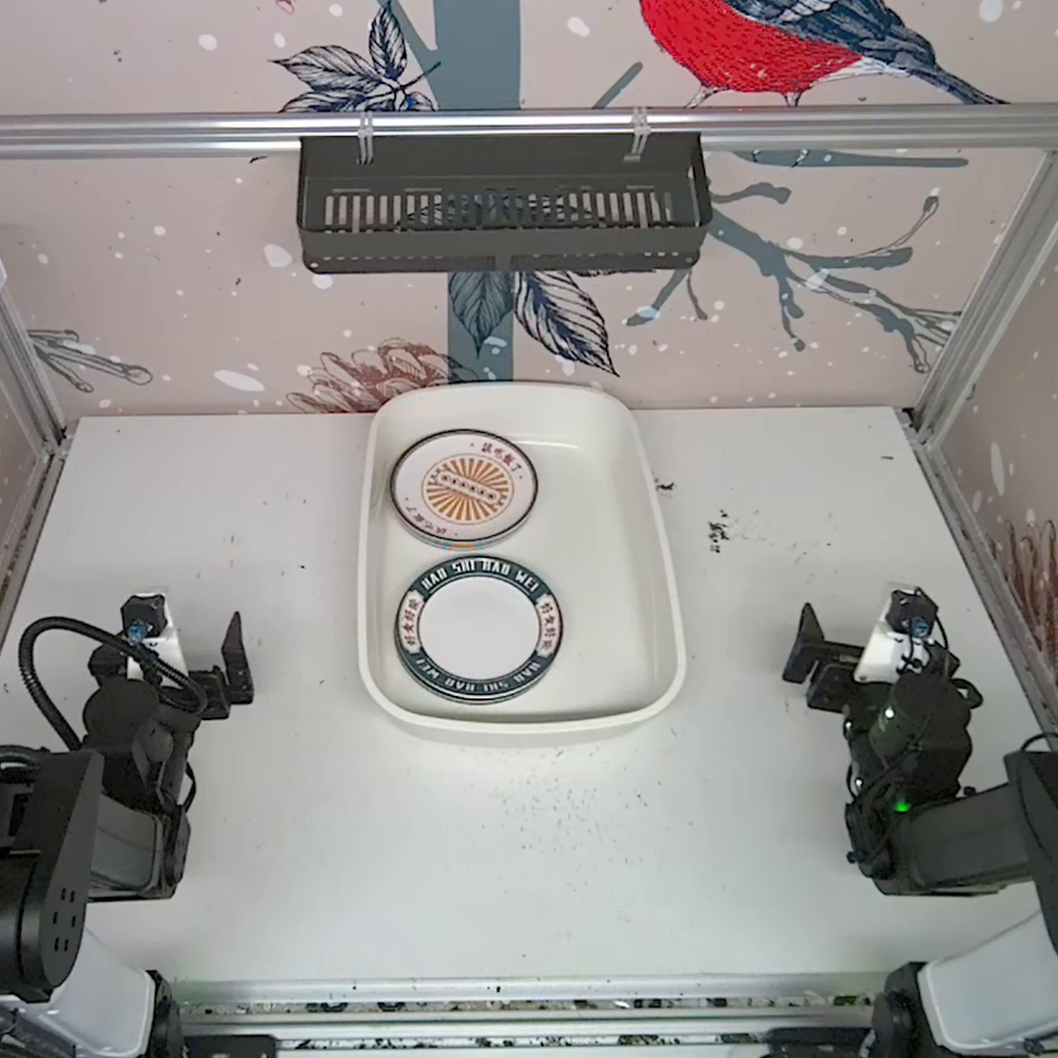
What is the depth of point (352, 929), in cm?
82.9
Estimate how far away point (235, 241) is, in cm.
107.1
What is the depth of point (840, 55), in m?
0.92
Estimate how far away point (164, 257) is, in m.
1.09
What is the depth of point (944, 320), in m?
1.16
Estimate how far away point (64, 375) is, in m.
1.22
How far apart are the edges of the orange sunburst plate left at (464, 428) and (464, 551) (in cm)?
17.1
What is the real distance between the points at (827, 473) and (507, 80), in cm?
63.1
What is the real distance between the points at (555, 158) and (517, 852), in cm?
69.2
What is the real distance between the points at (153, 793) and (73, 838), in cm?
22.8
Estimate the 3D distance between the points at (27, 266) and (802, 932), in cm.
108.3
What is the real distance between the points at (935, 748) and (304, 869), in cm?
56.6
